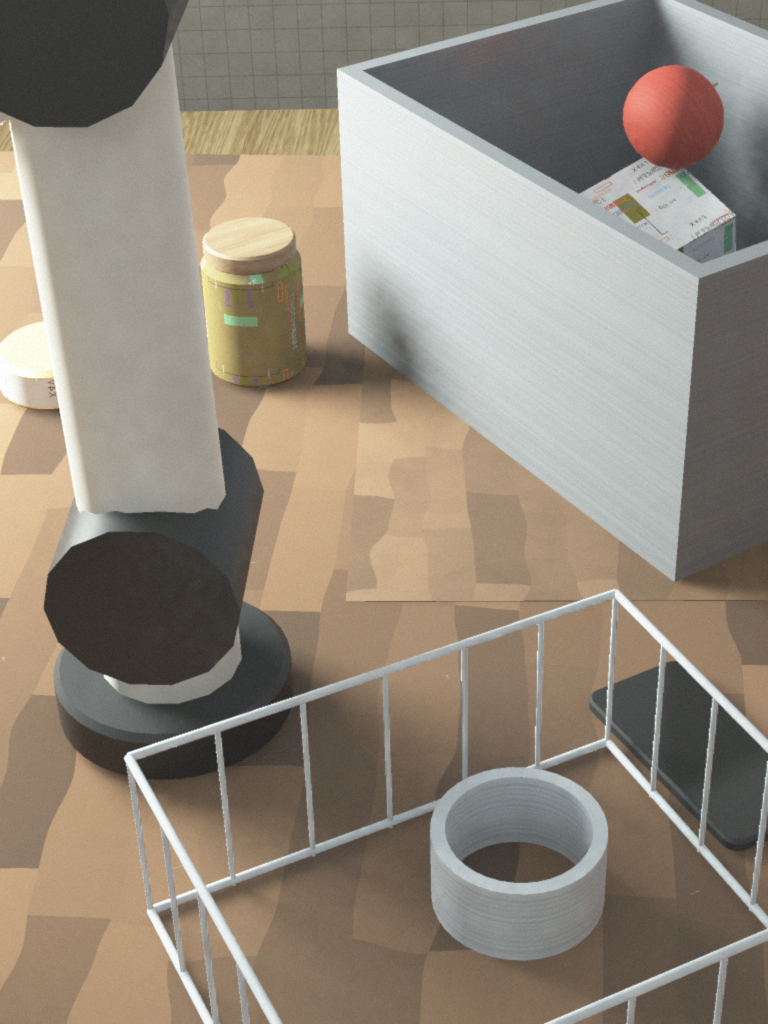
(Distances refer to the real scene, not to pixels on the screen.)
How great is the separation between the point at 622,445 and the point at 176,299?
37.6 centimetres

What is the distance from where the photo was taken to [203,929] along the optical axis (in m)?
0.842

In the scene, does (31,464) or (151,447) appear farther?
(31,464)

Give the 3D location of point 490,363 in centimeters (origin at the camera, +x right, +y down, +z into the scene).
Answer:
(7.5, -10.4, 128.8)

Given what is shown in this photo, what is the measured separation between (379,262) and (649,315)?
32.3 centimetres

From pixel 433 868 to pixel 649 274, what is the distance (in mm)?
384

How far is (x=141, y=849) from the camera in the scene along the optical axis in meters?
0.932

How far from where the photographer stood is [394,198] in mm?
1327

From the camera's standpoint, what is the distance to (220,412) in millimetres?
1369

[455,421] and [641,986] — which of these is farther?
[455,421]

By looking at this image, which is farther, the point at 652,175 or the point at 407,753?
the point at 652,175

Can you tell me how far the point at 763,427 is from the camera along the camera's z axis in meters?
1.156

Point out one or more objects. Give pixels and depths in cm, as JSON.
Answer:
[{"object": "jar", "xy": [254, 302], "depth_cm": 134.7}]

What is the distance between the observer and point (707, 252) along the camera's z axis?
4.453 feet

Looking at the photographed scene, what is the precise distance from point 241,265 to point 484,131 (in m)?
0.233

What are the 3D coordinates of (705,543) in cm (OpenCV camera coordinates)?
(20.7, 2.0, 118.1)

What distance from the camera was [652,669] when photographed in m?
1.100

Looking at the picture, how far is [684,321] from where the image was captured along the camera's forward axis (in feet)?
3.547
